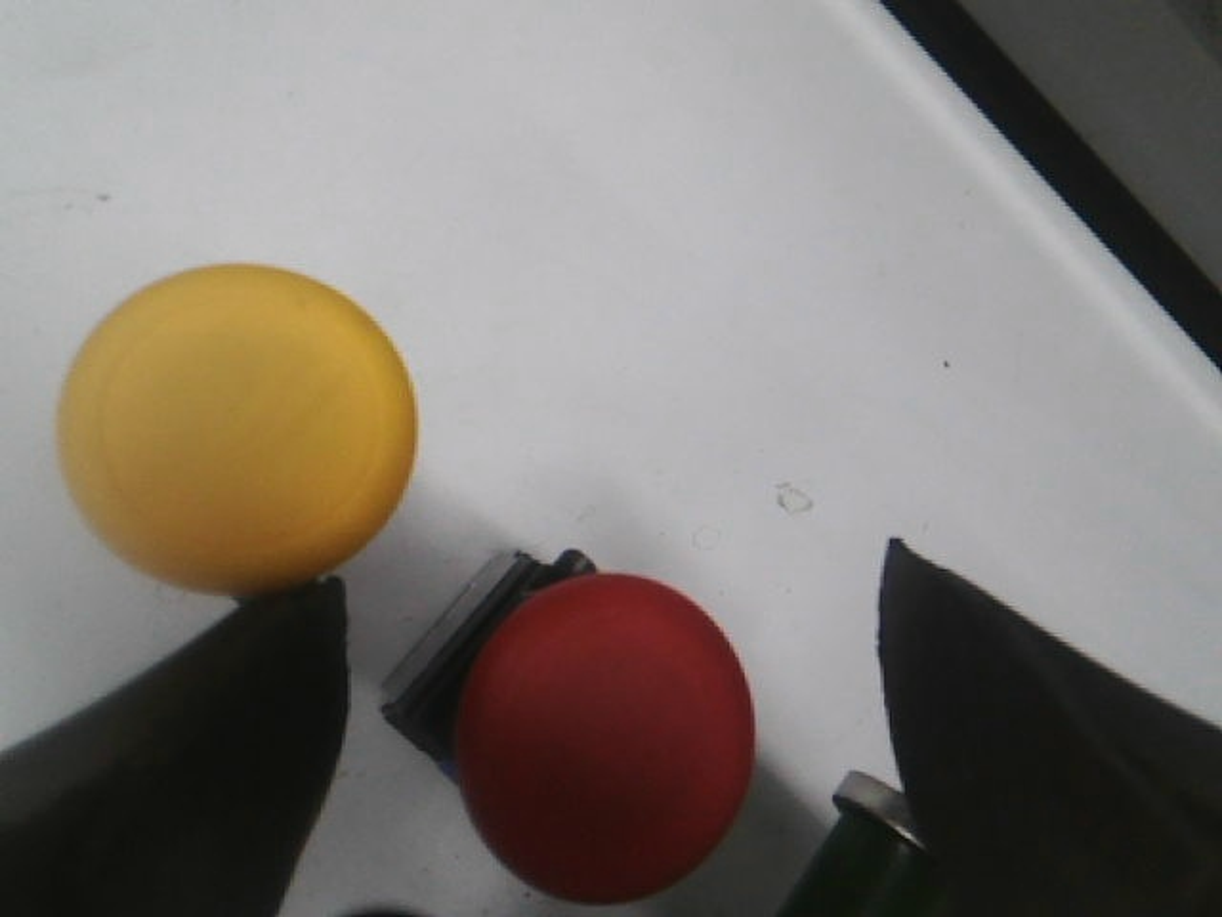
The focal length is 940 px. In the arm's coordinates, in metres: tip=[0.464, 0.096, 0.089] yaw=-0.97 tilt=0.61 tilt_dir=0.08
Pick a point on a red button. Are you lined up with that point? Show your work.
Red button: pixel (604, 740)
Going straight down, the gripper lands at: (609, 688)
Offset right in the picture: about 0.000 m
Offset up in the picture: about -0.006 m
Picture right, in the arm's axes = (cos(yaw), sin(yaw)) = (cos(-0.97), sin(-0.97)) = (0.565, -0.825)
Picture up, in the arm's axes = (-sin(yaw), cos(yaw)) = (0.825, 0.565)
Move = offset right * picture right + offset up * picture up = 0.000 * (0.565, -0.825) + (-0.006) * (0.825, 0.565) = (-0.005, -0.003) m
New position = tip + move = (0.464, 0.096) + (-0.005, -0.003) = (0.459, 0.093) m
Distance to move = sqrt((-0.005)^2 + (-0.003)^2) = 0.006 m
Lined up (within 0.02 m)? 0.006 < 0.02, so yes
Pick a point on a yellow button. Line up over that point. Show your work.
Yellow button: pixel (239, 405)
Going straight down, the gripper lands at: (609, 688)
Offset right in the picture: about -0.045 m
Offset up in the picture: about 0.031 m
Picture right, in the arm's axes = (cos(yaw), sin(yaw)) = (cos(-0.97), sin(-0.97)) = (0.565, -0.825)
Picture up, in the arm's axes = (-sin(yaw), cos(yaw)) = (0.825, 0.565)
Move = offset right * picture right + offset up * picture up = -0.045 * (0.565, -0.825) + 0.031 * (0.825, 0.565) = (0.000, 0.055) m
New position = tip + move = (0.464, 0.096) + (0.000, 0.055) = (0.464, 0.151) m
Distance to move = sqrt(0.000^2 + 0.055^2) = 0.055 m
Lined up to begin with (within 0.02 m)? 0.055 >= 0.02, so no
